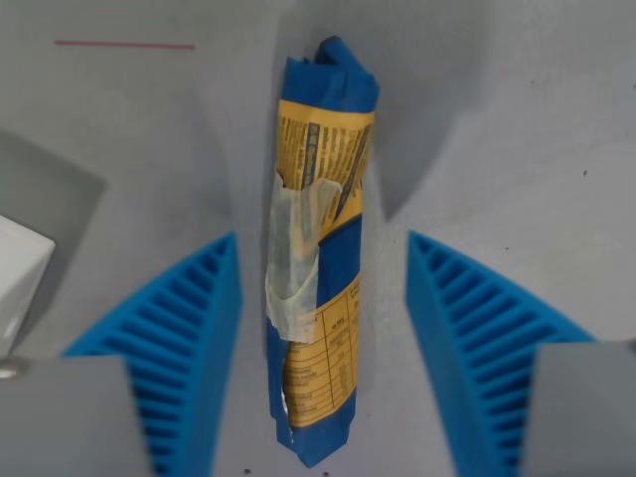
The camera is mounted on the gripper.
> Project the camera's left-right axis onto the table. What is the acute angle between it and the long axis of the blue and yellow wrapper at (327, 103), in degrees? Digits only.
89
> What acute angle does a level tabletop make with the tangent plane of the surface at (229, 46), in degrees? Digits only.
0
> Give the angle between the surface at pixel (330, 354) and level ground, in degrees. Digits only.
45
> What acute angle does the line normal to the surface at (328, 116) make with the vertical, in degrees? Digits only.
13
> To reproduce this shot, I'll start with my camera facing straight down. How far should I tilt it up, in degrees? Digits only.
25
